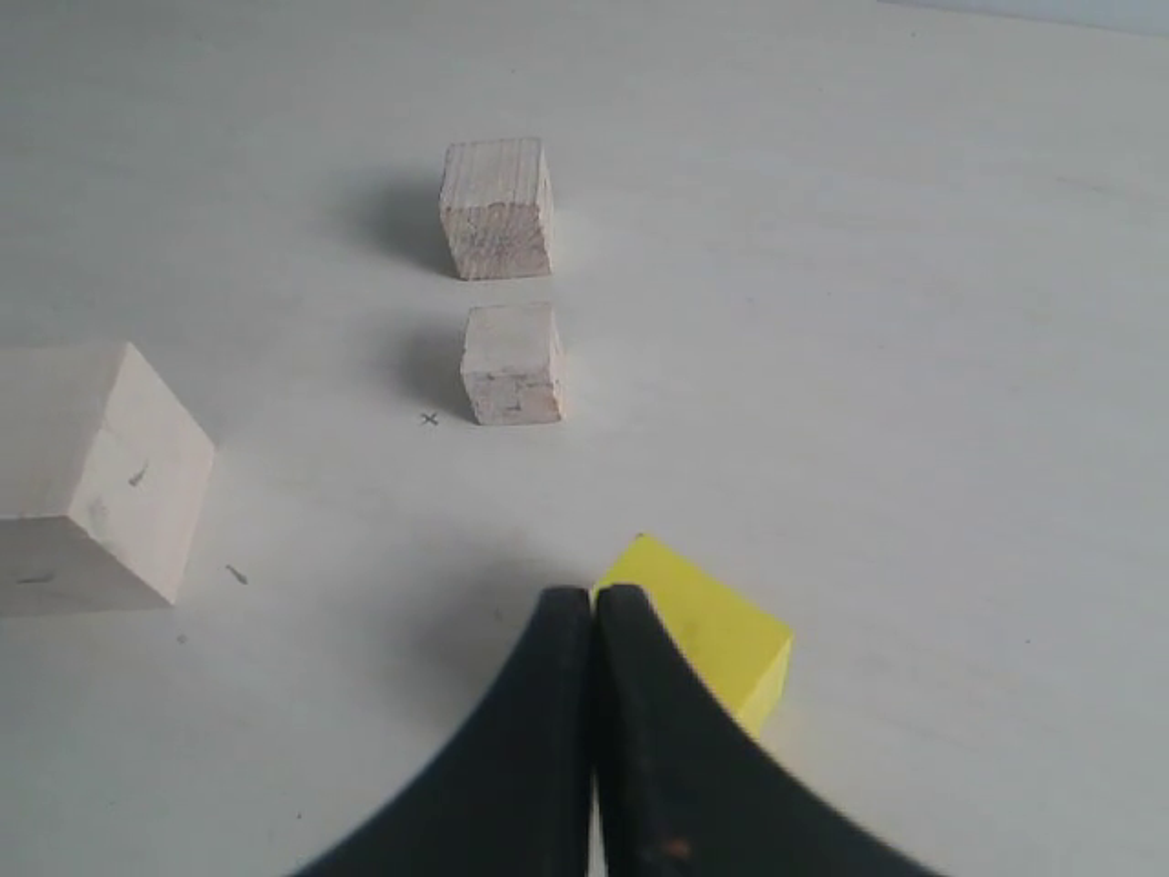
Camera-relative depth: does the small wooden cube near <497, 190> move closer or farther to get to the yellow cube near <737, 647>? closer
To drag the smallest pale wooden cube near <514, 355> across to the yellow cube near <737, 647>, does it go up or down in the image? down
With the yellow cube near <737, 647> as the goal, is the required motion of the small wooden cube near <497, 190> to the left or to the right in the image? right
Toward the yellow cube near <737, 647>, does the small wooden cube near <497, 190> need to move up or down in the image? down
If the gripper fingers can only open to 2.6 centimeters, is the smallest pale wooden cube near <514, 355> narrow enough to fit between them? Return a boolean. False
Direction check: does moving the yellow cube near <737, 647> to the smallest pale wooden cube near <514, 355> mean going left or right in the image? left
